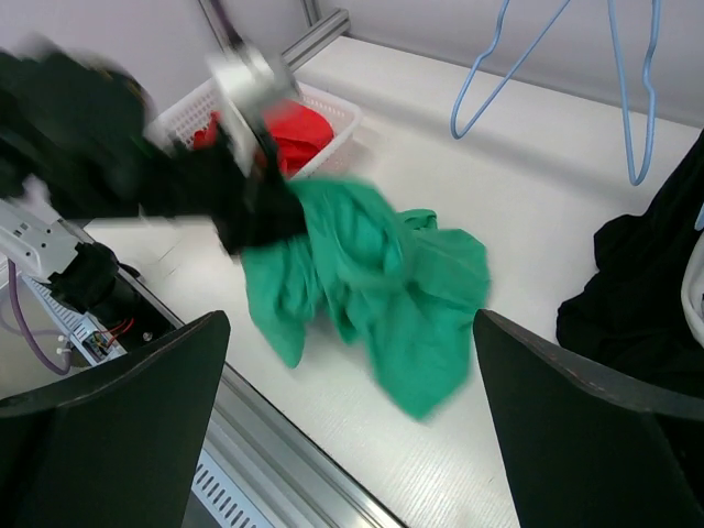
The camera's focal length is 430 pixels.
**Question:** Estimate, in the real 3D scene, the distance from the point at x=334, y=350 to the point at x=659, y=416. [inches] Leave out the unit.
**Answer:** 20.3

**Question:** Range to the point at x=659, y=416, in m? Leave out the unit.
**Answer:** 0.061

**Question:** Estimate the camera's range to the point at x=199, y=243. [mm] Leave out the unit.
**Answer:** 722

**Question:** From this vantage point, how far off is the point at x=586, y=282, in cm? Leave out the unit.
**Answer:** 55.0

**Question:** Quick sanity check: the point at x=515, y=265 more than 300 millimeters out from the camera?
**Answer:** yes

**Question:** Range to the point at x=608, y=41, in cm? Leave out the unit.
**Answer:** 67.3

